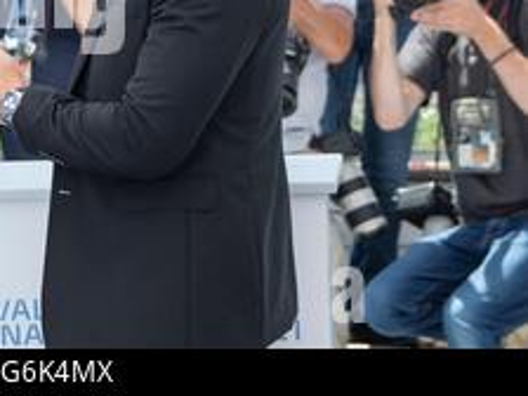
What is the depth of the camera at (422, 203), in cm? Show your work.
Edges: (396, 206), (455, 206)
True span: about 18.2 cm
Span in pixels = 455 - 396 = 59 px
Focal length: about 3420 px
Distance = focal length * true span / span in pixels = 3420 * 18.2 / 59 = 1055.0 cm
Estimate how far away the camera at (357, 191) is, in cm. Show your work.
Edges: (343, 156), (378, 231)
True span: about 25.1 cm
Span in pixels = sqrt((378 - 343)^2 + (231 - 156)^2) = 83 px
Distance = focal length * true span / span in pixels = 3420 * 25.1 / 83 = 1034.2 cm
